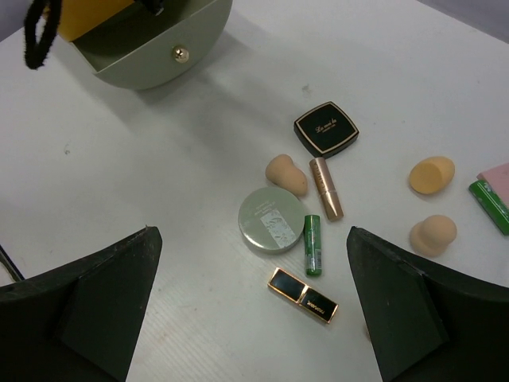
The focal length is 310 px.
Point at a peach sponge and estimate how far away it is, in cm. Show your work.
Pixel: (286, 176)
Opposite edges: (269, 163), (308, 186)
Apparent size = sqrt((308 - 269)^2 + (186 - 163)^2) = 45 px
True size: about 5.3 cm
Distance from the camera = focal length * true size / apparent size = 310 * 5.3 / 45 = 36.5 cm
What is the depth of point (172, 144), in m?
0.43
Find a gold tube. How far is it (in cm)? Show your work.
Pixel: (326, 189)
Opposite edges: (315, 157), (337, 220)
Apparent size = sqrt((337 - 315)^2 + (220 - 157)^2) = 67 px
True size: about 8.2 cm
Distance from the camera = focal length * true size / apparent size = 310 * 8.2 / 67 = 37.9 cm
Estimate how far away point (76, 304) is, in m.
0.08
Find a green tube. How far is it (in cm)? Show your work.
Pixel: (312, 244)
Opposite edges: (312, 215), (313, 276)
Apparent size = sqrt((313 - 312)^2 + (276 - 215)^2) = 61 px
True size: about 6.8 cm
Distance from the camera = focal length * true size / apparent size = 310 * 6.8 / 61 = 34.6 cm
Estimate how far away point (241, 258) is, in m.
0.37
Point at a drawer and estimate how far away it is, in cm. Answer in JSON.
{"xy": [152, 52], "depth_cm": 39.7}
